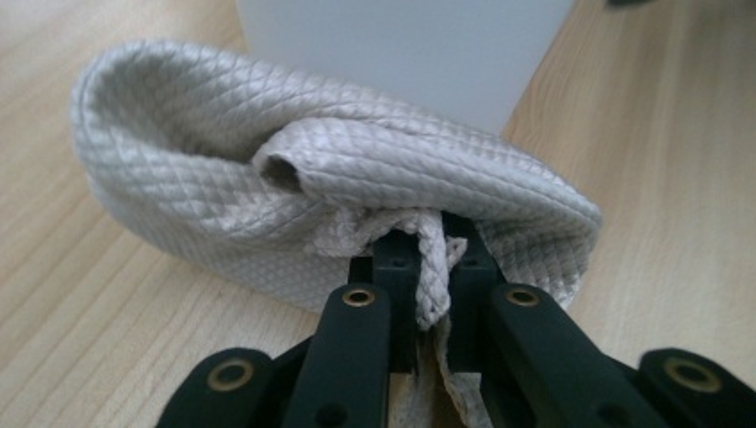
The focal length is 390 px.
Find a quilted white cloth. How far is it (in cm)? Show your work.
Position in the image: (234, 182)
Edges: (72, 110), (578, 279)
Size in the image = √((578 − 72)² + (279 − 110)²) = 533 px
True size ≈ 12.5 cm
Depth = focal length × true size ÷ size in the image = 390 × 12.5 ÷ 533 = 9.1 cm
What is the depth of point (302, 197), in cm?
9.1
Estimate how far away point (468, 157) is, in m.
0.084
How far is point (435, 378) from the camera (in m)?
0.100
